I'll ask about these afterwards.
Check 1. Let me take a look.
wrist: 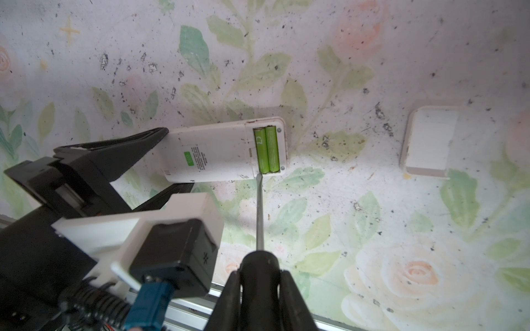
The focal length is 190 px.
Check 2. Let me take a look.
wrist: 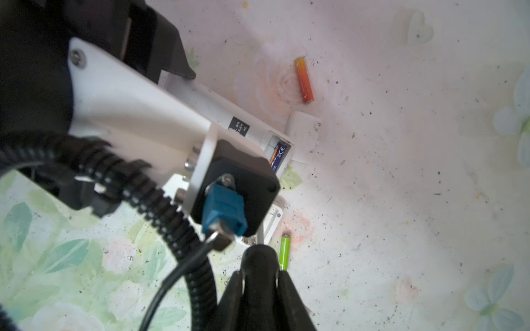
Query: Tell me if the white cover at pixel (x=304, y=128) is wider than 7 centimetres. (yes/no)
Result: No.
